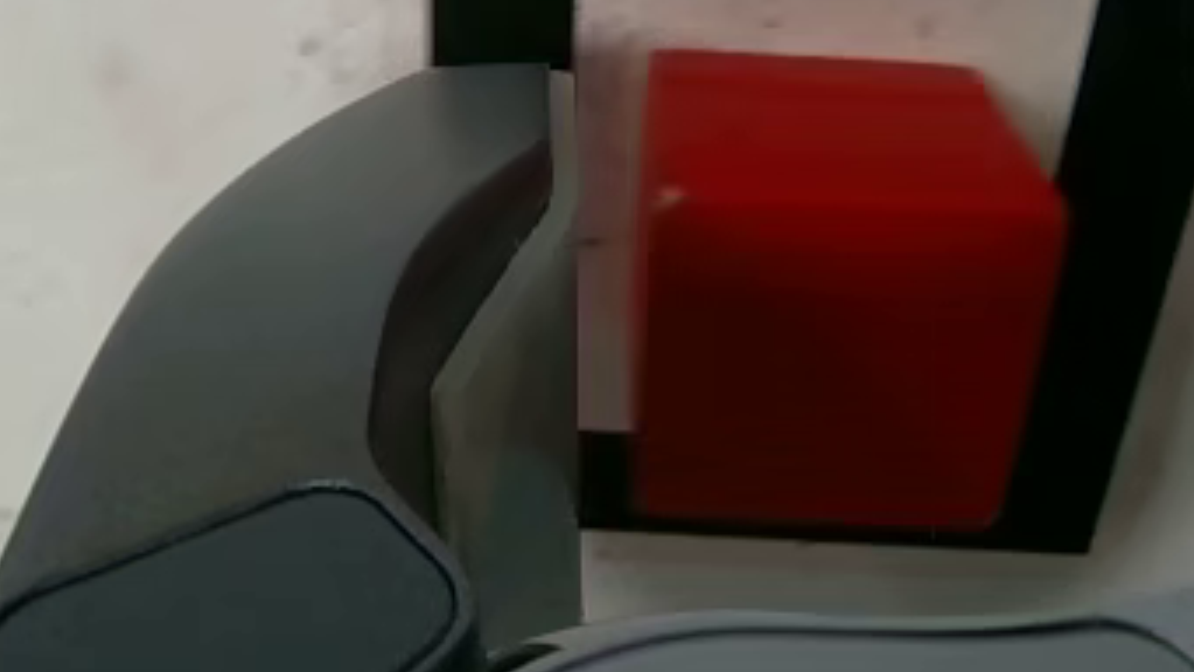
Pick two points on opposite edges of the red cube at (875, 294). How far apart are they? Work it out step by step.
True size ~ 4.0 cm
Edge pixels: (639, 283), (1048, 303)
Apparent size = sqrt((1048 - 639)**2 + (303 - 283)**2) = 409 px
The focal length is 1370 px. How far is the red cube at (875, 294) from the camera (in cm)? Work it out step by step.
Depth = focal length * true size / apparent size = 1370 * 4.0 / 409 = 13.4 cm
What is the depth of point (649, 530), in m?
0.196
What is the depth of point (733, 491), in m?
0.144
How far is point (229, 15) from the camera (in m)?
0.165
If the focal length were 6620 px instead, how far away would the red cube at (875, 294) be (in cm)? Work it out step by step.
Depth = focal length * true size / apparent size = 6620 * 4.0 / 409 = 64.7 cm
